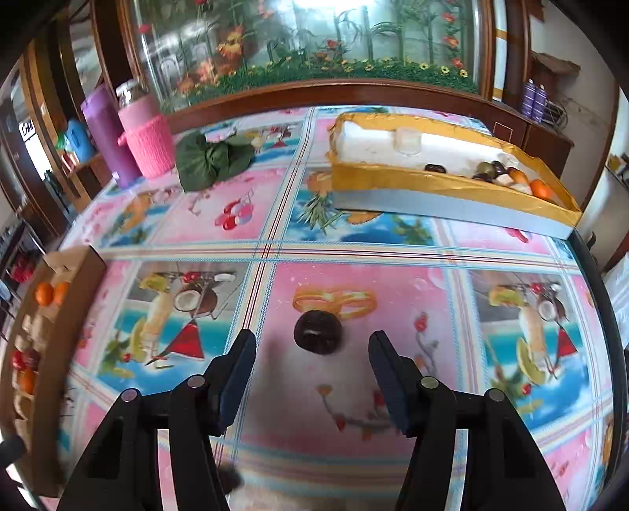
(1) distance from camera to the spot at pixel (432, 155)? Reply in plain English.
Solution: The z-distance from the camera to the spot at pixel (432, 155) is 262 mm.
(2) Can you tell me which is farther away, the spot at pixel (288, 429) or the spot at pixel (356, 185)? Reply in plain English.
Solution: Of the spot at pixel (288, 429) and the spot at pixel (356, 185), the more distant from the viewpoint is the spot at pixel (356, 185).
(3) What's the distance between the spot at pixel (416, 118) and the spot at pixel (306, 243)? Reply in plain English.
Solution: The actual distance between the spot at pixel (416, 118) and the spot at pixel (306, 243) is close to 259 mm.
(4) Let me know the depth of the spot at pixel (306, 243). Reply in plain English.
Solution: The spot at pixel (306, 243) lies at roughly 189 mm from the camera.
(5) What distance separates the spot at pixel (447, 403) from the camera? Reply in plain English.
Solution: The camera sees the spot at pixel (447, 403) at a depth of 61 mm.
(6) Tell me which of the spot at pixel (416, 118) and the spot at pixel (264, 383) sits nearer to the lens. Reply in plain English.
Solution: In the depth comparison of the spot at pixel (416, 118) and the spot at pixel (264, 383), the closer one is the spot at pixel (264, 383).
